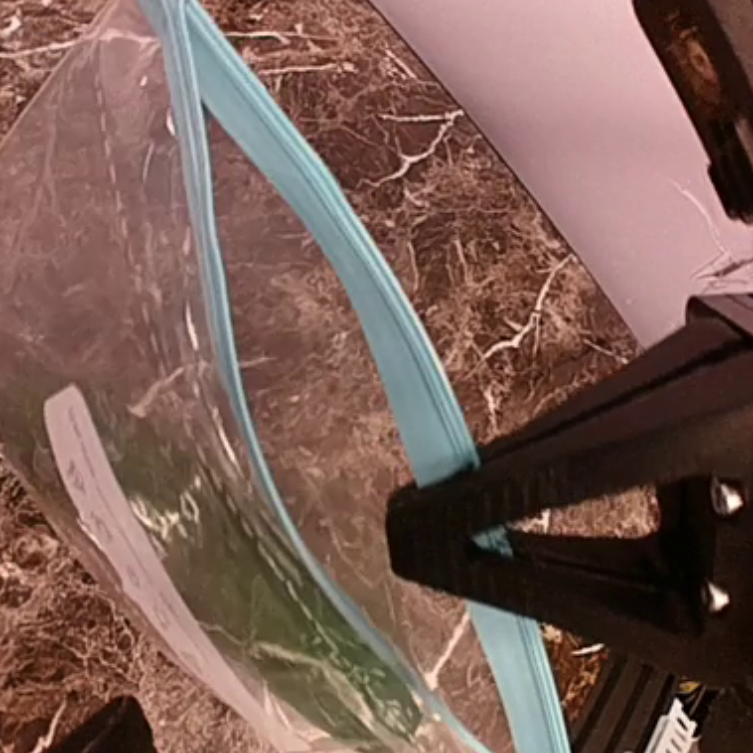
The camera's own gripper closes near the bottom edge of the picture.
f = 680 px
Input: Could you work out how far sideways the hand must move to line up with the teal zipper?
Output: Right 2.4 centimetres
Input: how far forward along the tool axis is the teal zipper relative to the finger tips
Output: ~3.2 centimetres
